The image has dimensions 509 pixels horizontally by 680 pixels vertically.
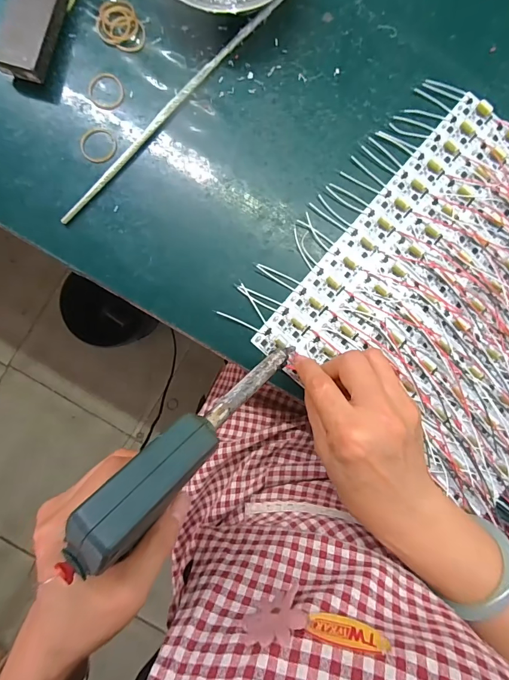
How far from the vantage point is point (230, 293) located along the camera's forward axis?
1.005 feet

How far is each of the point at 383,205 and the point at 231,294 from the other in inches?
5.94

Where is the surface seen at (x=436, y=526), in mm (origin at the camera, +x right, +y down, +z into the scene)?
(118, 120, 244)

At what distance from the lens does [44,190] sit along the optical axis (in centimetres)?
30.4

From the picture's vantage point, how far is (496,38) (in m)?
0.308

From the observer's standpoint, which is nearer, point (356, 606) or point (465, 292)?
point (356, 606)

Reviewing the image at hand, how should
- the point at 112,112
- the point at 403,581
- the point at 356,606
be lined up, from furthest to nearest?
the point at 112,112
the point at 403,581
the point at 356,606

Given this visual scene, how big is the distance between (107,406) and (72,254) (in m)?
0.828

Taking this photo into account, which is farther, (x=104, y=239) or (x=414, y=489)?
(x=104, y=239)

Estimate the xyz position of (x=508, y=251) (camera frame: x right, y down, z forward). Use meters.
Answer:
(0.217, -0.077, 0.309)

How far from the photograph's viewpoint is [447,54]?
1.008ft

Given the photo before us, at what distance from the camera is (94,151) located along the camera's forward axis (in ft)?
0.982

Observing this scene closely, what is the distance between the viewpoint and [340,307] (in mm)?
308

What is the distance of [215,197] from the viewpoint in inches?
11.96

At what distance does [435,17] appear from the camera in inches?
12.05

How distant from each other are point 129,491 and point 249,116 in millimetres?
297

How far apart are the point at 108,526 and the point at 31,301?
0.975 m

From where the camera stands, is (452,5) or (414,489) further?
(452,5)

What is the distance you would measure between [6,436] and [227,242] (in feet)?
3.409

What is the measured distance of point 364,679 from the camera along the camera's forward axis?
0.598ft

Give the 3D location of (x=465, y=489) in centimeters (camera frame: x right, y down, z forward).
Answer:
(17.5, 12.2, 31.0)

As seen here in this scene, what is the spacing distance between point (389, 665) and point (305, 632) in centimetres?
4.1

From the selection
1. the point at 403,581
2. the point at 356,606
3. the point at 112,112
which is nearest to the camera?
the point at 356,606
